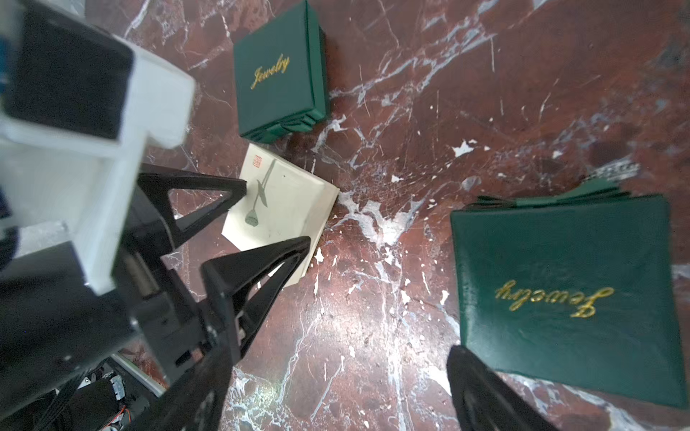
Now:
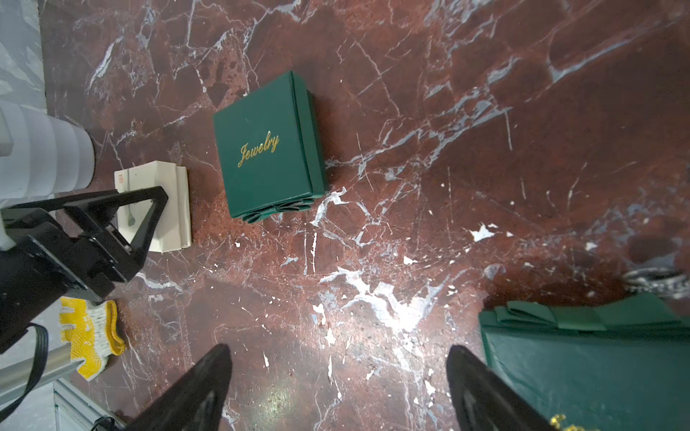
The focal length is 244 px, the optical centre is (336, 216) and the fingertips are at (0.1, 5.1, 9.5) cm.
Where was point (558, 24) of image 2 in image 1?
out of view
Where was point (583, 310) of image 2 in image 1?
[541, 197]
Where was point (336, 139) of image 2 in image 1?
[340, 71]
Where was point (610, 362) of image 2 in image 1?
[556, 227]
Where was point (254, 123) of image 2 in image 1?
[269, 47]
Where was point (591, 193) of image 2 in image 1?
[560, 106]
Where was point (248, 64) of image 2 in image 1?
[270, 9]
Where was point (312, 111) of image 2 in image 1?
[321, 43]
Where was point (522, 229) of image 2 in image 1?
[498, 143]
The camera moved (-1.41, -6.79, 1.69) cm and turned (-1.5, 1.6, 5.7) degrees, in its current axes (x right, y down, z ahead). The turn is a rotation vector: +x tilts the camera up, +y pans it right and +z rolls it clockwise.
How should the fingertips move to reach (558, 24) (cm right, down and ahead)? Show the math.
In image 1: out of view, so can't triangulate
Depth by eye ≈ 13.5 cm
Right of the camera ≈ 12.4 cm
Down from the camera ≈ -9.9 cm
Offset = (right, down, depth) − fingertips = (12.4, -9.9, 13.5) − (0.1, 5.1, 9.5) = (12.3, -15.0, 4.0) cm
Would closing now pinch that exact spot? no
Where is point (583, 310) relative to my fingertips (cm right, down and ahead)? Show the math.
In image 1: (541, 197)
Lens distortion: small
With the camera's turn undone = (541, 197) rotated by (1.5, -1.6, -5.7) degrees = (527, 171)
Parallax in y = 171 − 310 = -139 px
Pixels from centre = 171 − 216 = -45 px
Depth = (focal length × move down − pixels from centre × move ahead) / parallax = (244 × (-6.79) − (-45) × 1.69) / (-139) = (-1656.76 − (-76.05)) / (-139) = -1580.71 / (-139) = 11.4 cm
Right of the camera ≈ 11.6 cm
Down from the camera ≈ 4.1 cm
Offset = (right, down, depth) − fingertips = (11.6, 4.1, 11.4) − (0.1, 5.1, 9.5) = (11.5, -1.0, 1.9) cm
Would closing now pinch that exact spot? no
